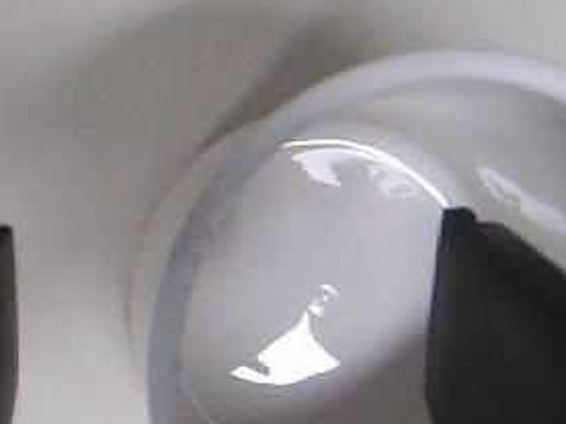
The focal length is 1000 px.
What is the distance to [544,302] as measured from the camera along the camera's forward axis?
9.8cm

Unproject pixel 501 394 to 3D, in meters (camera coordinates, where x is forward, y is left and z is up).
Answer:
(0.104, -0.021, -0.017)

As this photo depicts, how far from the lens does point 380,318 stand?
0.239 m

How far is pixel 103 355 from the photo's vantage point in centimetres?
22.5

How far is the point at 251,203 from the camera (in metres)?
0.231

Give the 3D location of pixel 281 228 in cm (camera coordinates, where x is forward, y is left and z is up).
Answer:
(23.3, 0.0, -0.4)

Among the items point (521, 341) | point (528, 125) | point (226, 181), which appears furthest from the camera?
point (528, 125)

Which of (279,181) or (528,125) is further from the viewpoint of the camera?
(279,181)

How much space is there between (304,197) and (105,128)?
0.048 m

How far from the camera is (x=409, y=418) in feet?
0.794

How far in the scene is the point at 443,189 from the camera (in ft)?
0.790

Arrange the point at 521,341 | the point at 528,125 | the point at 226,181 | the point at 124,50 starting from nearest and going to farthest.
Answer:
1. the point at 521,341
2. the point at 226,181
3. the point at 528,125
4. the point at 124,50

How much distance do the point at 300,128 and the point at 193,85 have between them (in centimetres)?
8.0

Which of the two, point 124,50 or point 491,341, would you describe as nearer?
point 491,341

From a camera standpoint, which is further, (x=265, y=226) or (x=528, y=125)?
(x=265, y=226)

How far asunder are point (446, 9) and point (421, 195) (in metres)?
0.045

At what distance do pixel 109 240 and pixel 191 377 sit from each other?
35 millimetres

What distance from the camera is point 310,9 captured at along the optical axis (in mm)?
231

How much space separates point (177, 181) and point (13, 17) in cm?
5.2

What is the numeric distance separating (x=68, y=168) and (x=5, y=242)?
11.0 cm

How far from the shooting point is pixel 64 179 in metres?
0.221

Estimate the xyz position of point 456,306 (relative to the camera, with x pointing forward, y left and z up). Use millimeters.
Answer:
(115, -19, -10)

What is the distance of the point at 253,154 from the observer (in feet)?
0.485
